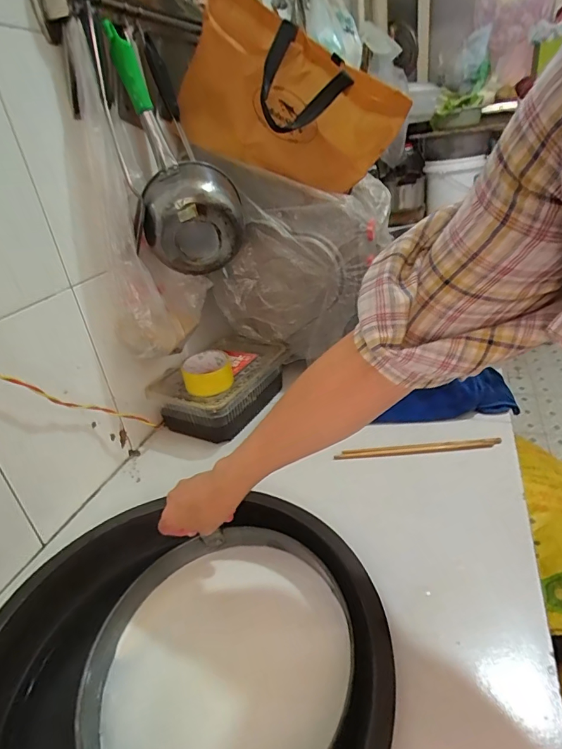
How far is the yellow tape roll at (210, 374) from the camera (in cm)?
74.9
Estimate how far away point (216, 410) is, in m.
0.77
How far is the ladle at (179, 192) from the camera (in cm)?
64.2
